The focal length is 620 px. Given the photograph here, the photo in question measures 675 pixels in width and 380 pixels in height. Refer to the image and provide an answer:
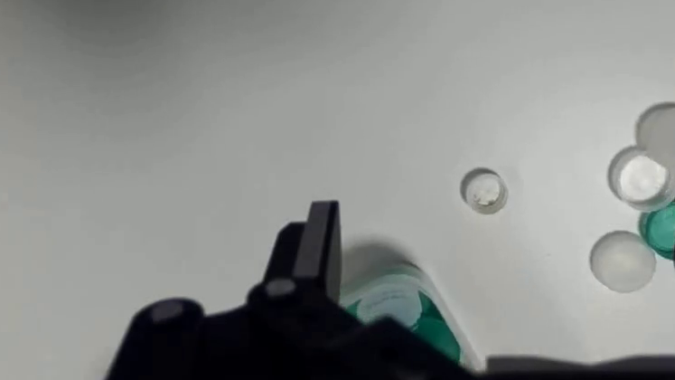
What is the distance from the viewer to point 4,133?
42.6 centimetres

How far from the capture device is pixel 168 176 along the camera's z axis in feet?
1.386

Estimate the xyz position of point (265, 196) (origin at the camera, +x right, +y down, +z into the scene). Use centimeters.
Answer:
(-4.7, 0.4, 42.0)

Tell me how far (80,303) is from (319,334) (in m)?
0.393

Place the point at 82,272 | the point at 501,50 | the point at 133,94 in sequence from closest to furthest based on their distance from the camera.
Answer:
the point at 501,50, the point at 133,94, the point at 82,272

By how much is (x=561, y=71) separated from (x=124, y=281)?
325 millimetres

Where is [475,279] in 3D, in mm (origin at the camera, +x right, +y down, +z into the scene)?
(95, 60, 420)

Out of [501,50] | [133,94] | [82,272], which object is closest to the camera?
[501,50]

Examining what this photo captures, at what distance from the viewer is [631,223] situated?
40.1cm

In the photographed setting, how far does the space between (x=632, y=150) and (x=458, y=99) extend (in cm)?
11.9

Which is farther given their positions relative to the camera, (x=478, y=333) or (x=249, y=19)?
(x=478, y=333)

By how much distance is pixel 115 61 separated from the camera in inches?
16.03

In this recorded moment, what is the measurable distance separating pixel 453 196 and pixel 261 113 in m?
0.137

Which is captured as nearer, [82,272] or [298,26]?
[298,26]

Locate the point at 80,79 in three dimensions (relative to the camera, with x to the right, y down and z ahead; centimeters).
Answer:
(-16.5, -7.2, 41.2)

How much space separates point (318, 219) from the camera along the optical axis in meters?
0.147

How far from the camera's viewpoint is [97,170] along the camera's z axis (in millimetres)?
426

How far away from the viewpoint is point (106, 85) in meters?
0.412

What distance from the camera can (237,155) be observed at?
414mm

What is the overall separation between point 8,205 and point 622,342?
0.429m

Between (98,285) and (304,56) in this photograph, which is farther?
(98,285)

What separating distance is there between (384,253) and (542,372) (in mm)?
334

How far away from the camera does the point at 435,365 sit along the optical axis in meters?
0.089
